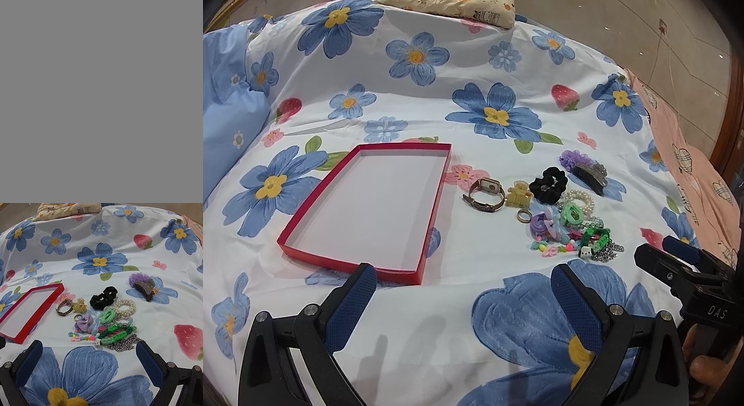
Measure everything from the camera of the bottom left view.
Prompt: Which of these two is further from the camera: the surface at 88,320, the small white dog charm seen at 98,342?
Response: surface at 88,320

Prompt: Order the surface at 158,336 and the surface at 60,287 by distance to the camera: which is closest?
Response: surface at 158,336

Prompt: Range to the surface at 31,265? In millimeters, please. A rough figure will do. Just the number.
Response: 592

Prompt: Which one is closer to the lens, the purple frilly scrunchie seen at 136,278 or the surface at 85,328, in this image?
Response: surface at 85,328

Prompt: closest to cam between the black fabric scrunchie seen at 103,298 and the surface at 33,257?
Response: black fabric scrunchie seen at 103,298

